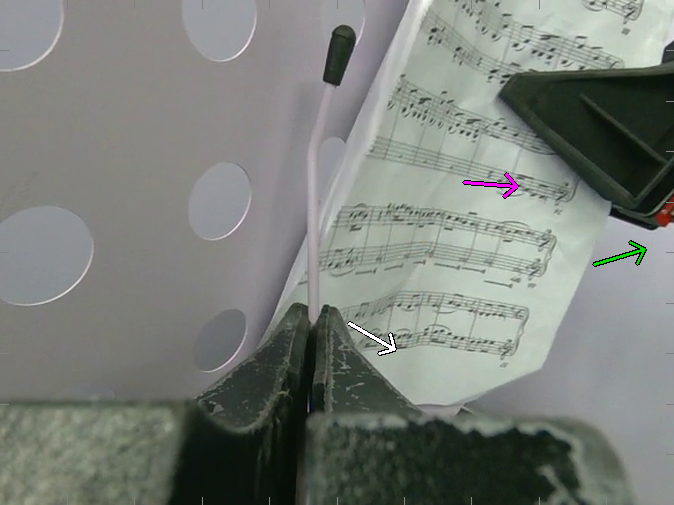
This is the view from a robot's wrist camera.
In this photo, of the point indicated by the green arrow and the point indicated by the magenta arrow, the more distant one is the point indicated by the green arrow.
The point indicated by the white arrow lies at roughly 23.7 cm from the camera.
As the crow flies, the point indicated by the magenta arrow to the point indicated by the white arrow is 9.8 cm.
